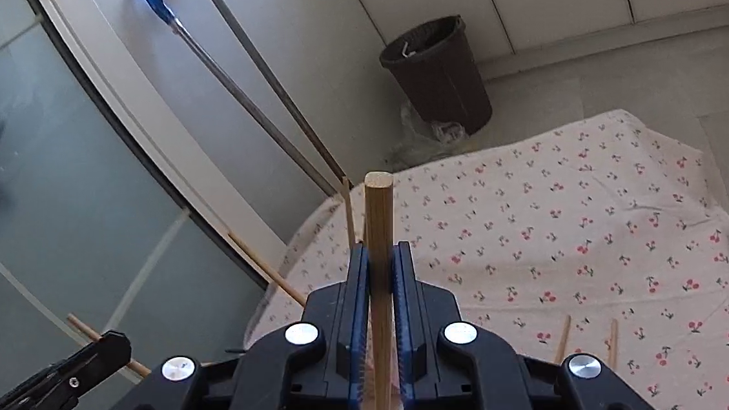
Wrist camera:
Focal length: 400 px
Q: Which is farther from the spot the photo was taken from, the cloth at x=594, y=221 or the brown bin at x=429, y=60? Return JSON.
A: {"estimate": "brown bin"}
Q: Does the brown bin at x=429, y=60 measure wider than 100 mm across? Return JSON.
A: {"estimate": true}
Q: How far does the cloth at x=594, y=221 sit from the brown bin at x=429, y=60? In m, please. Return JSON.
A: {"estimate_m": 0.688}
